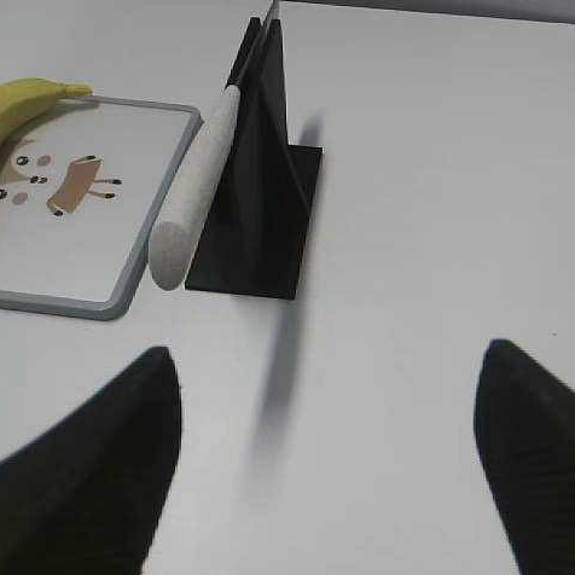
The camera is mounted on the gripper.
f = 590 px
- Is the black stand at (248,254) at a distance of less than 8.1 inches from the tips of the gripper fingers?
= Nope
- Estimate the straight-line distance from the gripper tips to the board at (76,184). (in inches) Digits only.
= 16.0
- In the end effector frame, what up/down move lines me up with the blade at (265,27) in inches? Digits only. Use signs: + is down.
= -2.2
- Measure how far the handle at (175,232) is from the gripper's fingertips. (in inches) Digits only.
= 6.0
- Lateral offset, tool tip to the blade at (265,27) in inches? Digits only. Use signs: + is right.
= -1.5
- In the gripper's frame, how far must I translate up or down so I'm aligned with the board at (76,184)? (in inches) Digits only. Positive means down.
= 2.3
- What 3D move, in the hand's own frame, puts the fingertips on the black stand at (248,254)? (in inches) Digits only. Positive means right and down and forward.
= (-2.0, 3.0, 9.9)
